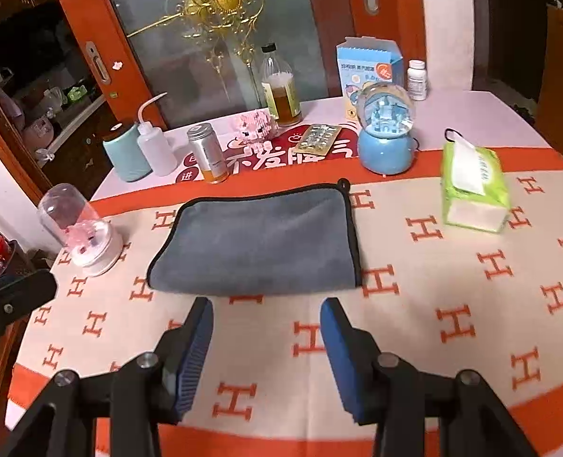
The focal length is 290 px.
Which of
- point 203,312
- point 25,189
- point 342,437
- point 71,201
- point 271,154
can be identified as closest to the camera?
point 203,312

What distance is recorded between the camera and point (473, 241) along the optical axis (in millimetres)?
350

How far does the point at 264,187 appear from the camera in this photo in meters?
0.52

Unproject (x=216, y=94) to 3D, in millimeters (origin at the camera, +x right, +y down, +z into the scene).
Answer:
(-190, -402, 791)

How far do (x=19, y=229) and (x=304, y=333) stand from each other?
1708 mm

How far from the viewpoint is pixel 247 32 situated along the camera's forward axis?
630mm

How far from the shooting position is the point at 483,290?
0.987ft

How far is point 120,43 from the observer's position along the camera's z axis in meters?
0.60

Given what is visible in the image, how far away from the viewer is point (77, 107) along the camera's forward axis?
4.512ft

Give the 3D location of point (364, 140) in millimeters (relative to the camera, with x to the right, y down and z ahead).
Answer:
(139, -146, 456)

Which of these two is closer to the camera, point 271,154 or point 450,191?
point 450,191

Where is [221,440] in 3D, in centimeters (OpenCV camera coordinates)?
(-6.2, 23.2, 25.1)

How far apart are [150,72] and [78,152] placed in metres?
1.01

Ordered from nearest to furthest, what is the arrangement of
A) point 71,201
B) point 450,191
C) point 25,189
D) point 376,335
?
point 376,335
point 450,191
point 71,201
point 25,189

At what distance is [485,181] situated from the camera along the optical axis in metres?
0.34

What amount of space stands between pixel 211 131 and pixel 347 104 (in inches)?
12.24

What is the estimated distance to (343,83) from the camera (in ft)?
1.84

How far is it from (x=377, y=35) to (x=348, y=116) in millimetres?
261

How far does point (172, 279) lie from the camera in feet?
1.26

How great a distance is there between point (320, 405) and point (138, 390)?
25.8cm

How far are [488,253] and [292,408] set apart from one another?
32.5 centimetres

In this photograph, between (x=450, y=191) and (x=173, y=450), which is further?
(x=450, y=191)

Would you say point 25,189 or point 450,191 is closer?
point 450,191
